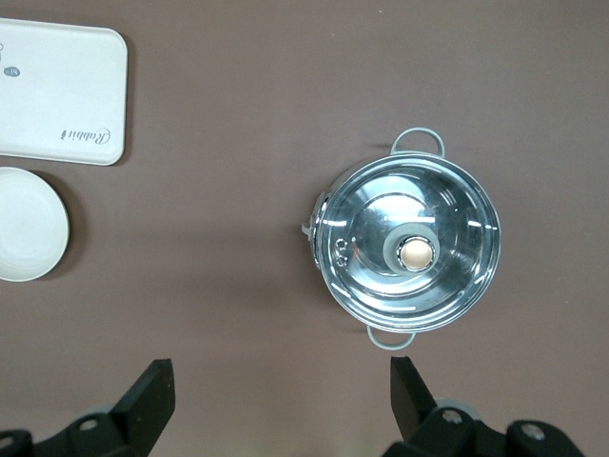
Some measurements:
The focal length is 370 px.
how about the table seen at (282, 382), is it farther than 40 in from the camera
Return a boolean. False
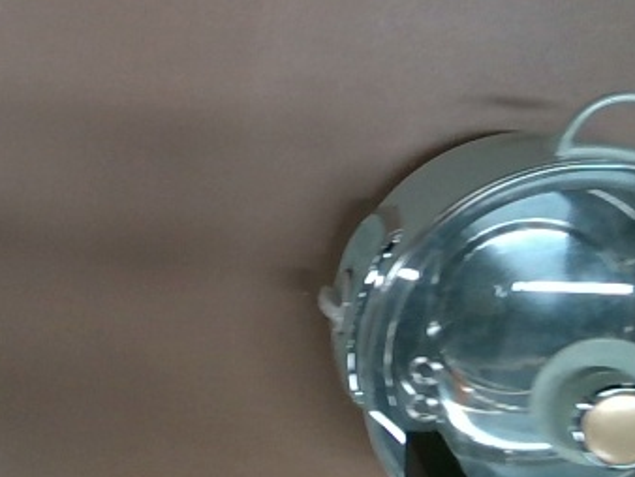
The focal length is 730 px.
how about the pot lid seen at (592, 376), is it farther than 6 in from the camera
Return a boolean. True
